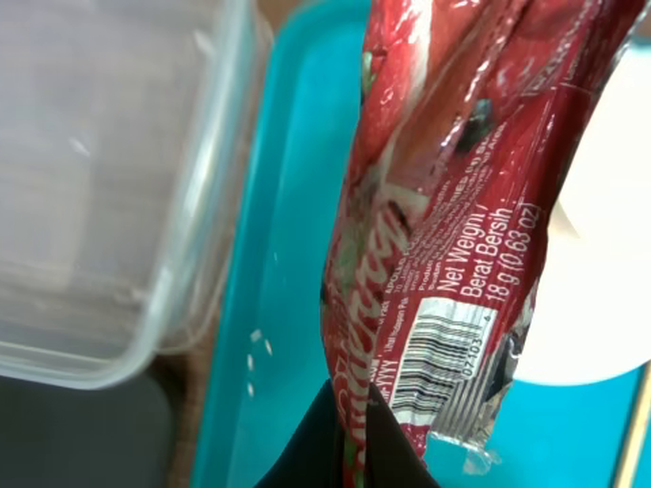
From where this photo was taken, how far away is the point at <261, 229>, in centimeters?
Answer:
23.8cm.
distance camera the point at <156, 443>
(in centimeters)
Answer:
23.5cm.
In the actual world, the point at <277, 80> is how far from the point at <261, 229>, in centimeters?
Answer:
8.0cm.
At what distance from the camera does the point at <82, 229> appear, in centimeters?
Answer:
24.5cm.
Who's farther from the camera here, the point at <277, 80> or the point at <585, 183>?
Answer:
The point at <277, 80>.
